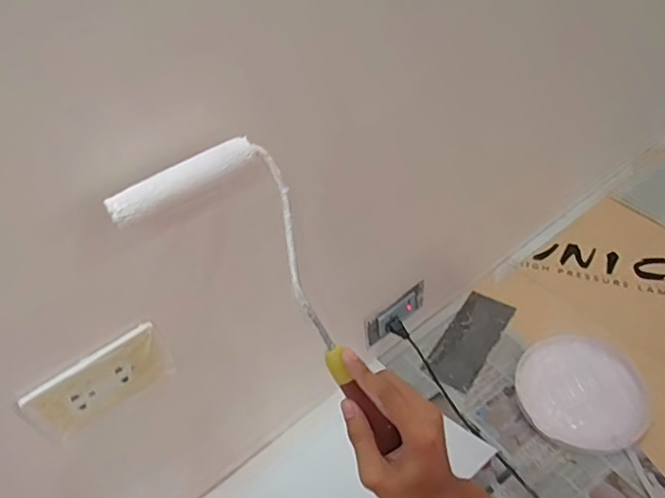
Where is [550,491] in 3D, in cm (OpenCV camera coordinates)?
(27.3, 30.5, 65.7)

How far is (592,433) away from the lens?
0.70 metres

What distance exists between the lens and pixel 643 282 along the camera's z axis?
878 mm

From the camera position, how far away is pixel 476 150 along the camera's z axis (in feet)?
3.09

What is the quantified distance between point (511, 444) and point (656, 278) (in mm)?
411

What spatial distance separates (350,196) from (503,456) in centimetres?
47.5

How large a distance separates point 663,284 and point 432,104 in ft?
1.62

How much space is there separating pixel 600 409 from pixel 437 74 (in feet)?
1.94

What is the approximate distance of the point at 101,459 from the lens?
0.65 meters

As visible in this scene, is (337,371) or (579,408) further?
(579,408)

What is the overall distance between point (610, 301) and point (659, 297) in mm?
81

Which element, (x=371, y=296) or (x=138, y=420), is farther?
(x=371, y=296)

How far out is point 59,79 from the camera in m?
0.76

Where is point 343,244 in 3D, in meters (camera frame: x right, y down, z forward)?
(0.019, -0.009, 0.904)

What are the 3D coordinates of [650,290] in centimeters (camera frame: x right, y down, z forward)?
(52.9, 6.9, 86.9)

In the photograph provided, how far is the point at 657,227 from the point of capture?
3.105 feet

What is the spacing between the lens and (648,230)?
94.5cm

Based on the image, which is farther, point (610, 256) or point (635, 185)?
point (635, 185)

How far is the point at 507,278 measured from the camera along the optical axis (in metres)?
0.90

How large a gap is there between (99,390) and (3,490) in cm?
26.5

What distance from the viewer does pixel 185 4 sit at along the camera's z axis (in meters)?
0.79

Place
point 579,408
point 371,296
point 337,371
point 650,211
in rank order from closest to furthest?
point 337,371 < point 579,408 < point 371,296 < point 650,211

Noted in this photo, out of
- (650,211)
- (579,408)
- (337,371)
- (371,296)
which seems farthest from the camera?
(650,211)
